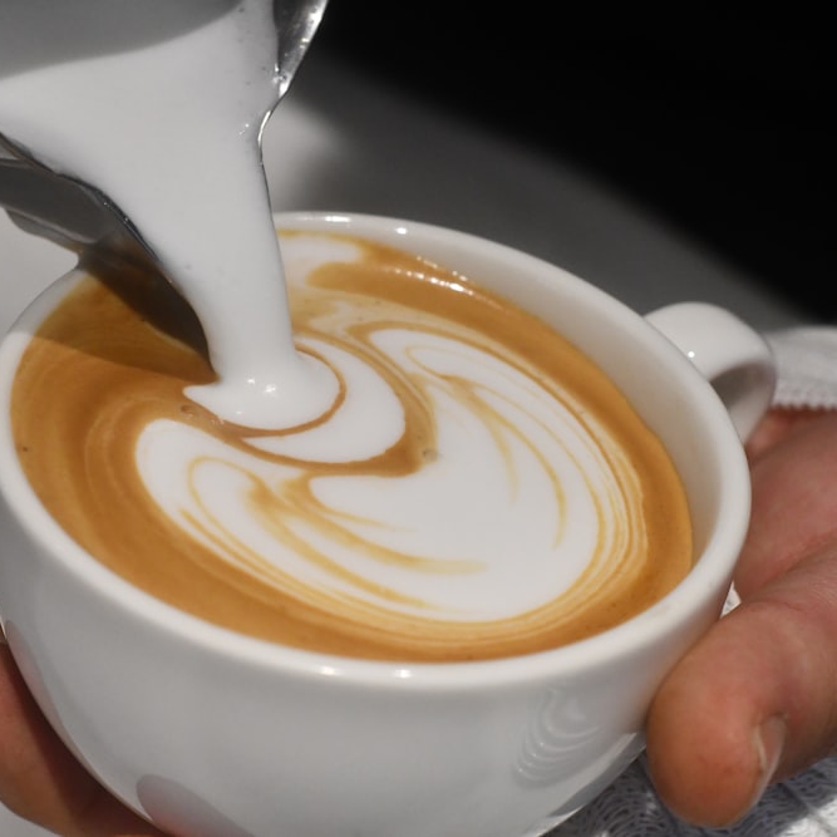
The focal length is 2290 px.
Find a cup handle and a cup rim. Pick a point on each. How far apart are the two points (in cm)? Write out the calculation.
Cup handle: at (723, 358), depth ≈ 33.3 cm
Cup rim: at (365, 669), depth ≈ 25.7 cm
Gap across the image ≈ 6.8 cm
Depth gap = 33.3 - 25.7 = 7.6 cm
Straight-line distance = sqrt(gap across the image^2 + depth gap^2) = sqrt(6.8^2 + 7.6^2) = 10.2 cm
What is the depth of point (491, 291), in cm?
34.6
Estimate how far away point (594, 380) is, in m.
0.330
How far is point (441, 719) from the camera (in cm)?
26.0
